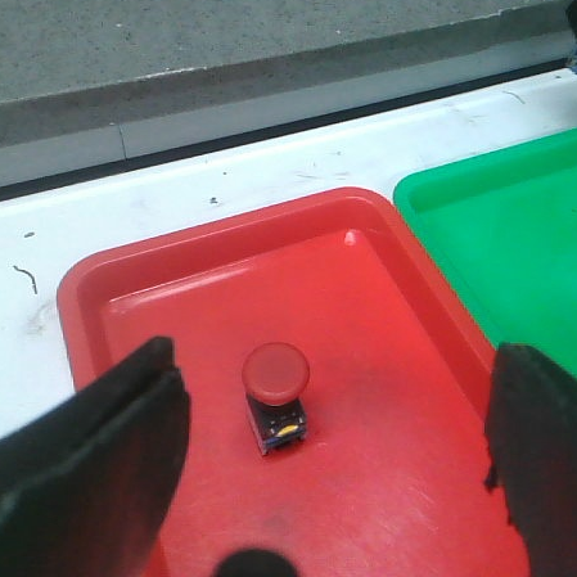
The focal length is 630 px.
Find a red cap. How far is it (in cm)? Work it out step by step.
Position in the image: (275, 370)
Edge pixels: (242, 374), (309, 374)
Size in the image = 309 - 242 = 67 px
True size: about 3.7 cm
Depth = focal length * true size / size in the image = 630 * 3.7 / 67 = 34.8 cm
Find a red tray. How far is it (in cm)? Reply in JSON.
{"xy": [381, 494], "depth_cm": 38.9}
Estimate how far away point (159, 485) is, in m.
0.099
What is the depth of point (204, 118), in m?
0.568
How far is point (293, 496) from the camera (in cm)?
38.3
